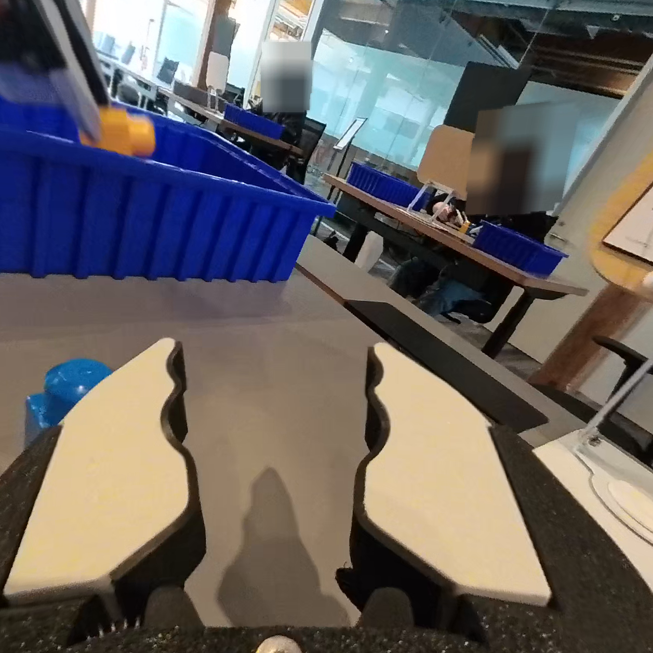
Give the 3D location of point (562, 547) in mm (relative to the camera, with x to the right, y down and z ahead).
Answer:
(36, 36, 66)

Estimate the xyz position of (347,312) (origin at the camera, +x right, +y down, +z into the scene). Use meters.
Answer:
(0.022, -0.009, 0.520)

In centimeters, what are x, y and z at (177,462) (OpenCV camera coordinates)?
(-2.9, 2.7, 7.5)

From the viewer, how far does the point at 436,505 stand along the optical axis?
2.82 inches

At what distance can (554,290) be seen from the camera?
186.1cm

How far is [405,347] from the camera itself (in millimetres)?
490

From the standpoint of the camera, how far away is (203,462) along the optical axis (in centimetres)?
21.1

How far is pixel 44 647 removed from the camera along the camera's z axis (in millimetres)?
45

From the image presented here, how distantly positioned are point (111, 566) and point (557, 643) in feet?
0.203

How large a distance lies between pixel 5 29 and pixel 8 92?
3.8 cm

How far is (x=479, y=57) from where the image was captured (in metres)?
4.342

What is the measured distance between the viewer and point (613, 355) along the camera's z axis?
3.358 meters

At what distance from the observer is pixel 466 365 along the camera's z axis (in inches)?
20.42

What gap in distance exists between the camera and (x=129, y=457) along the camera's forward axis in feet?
0.246
